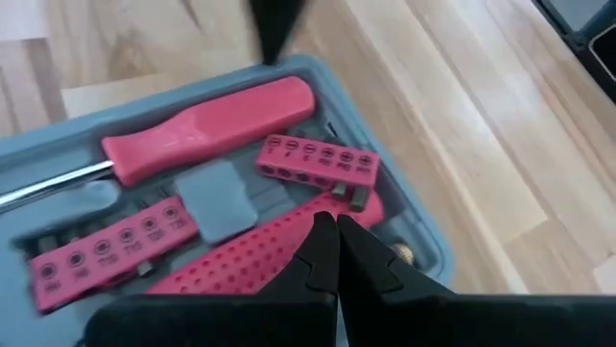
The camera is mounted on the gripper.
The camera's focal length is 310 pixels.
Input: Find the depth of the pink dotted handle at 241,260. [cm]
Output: Its depth is about 11.4 cm.
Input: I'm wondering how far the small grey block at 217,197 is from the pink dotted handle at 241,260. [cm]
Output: The distance is about 2.7 cm.
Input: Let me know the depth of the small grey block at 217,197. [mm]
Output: It's about 124 mm away.
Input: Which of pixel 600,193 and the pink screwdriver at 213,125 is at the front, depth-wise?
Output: It's the pink screwdriver at 213,125.
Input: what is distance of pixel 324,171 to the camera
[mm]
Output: Estimated at 130 mm.
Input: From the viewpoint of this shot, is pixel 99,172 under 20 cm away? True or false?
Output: True.
